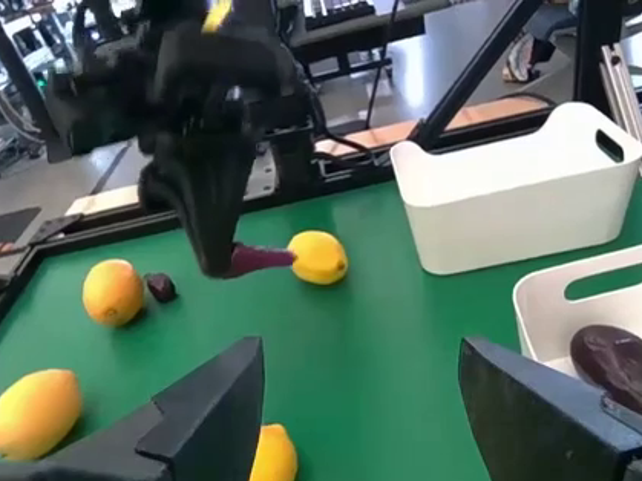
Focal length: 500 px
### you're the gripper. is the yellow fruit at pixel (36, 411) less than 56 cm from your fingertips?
yes

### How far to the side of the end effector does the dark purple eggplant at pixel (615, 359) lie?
right: 16.5 cm

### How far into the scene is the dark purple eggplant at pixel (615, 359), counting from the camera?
around 29.5 cm

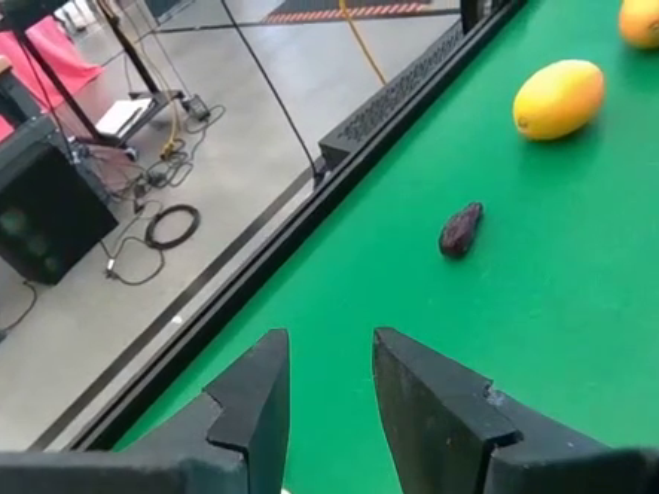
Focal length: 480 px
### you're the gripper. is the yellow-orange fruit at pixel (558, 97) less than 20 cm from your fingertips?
no

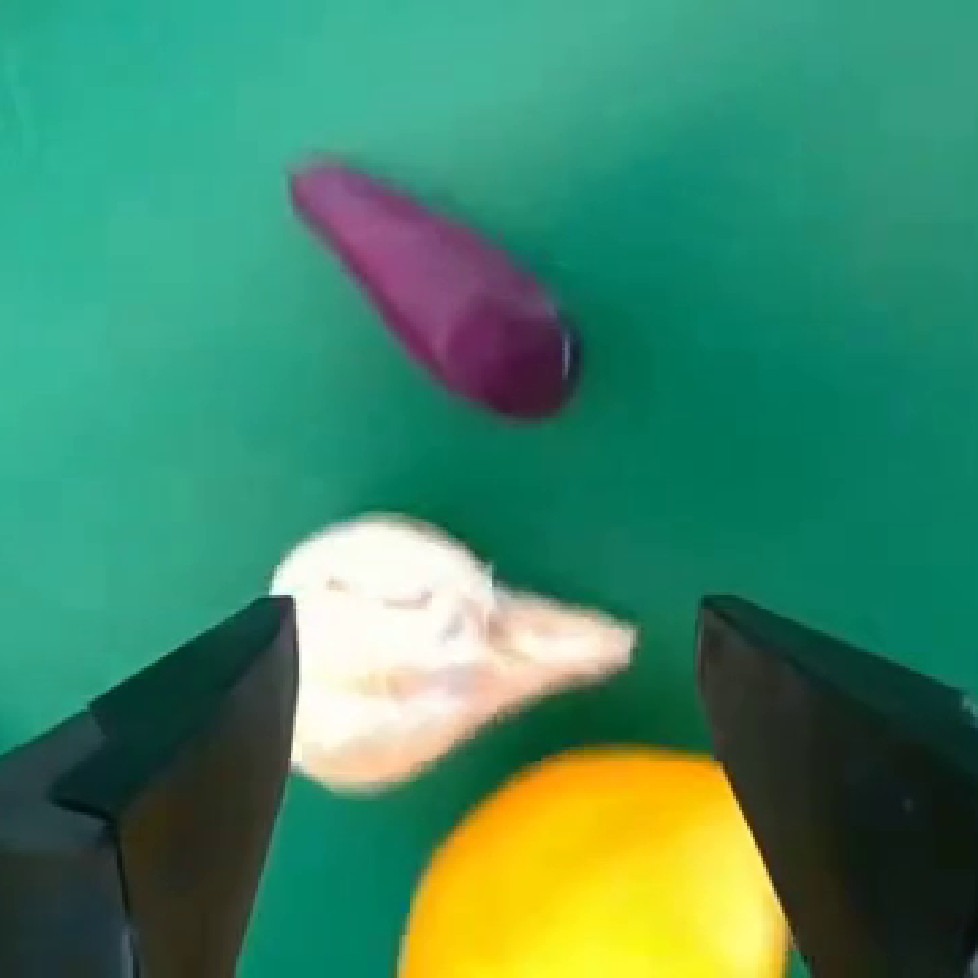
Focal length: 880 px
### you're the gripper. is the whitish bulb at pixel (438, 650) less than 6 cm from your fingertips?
yes

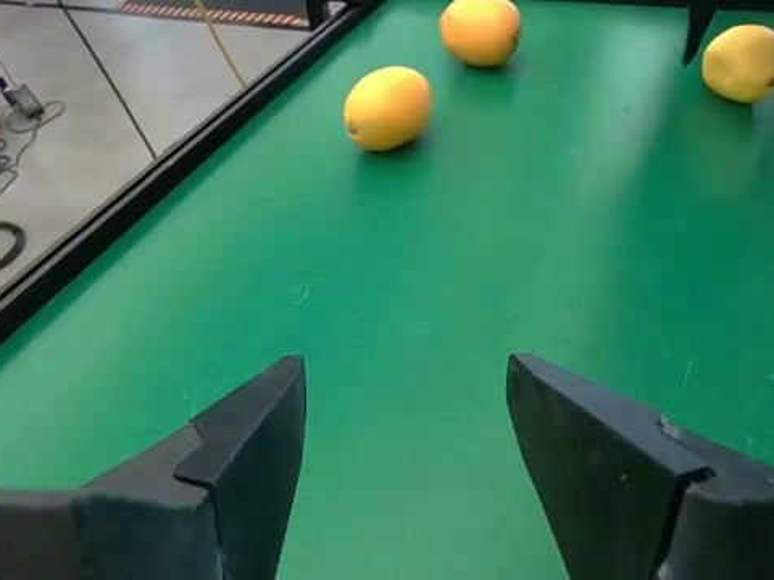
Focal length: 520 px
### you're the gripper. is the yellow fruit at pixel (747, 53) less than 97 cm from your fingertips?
yes

